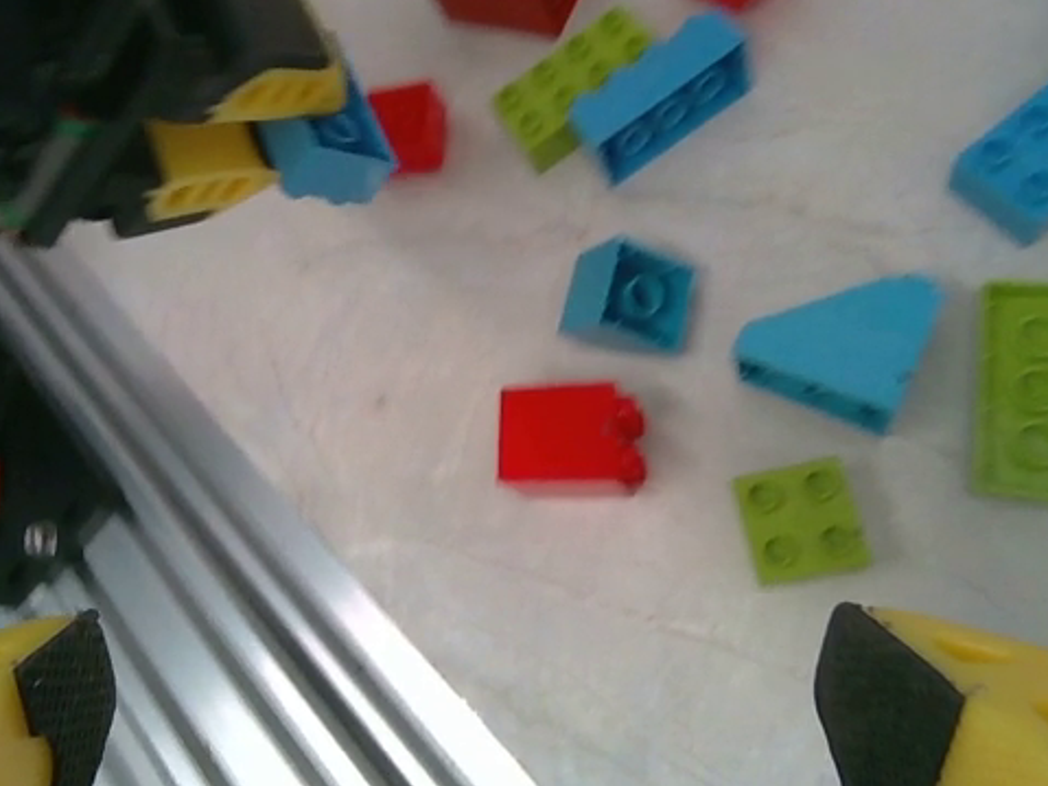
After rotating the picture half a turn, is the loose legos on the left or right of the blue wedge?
Right
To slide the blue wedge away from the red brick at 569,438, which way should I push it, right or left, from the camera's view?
Right
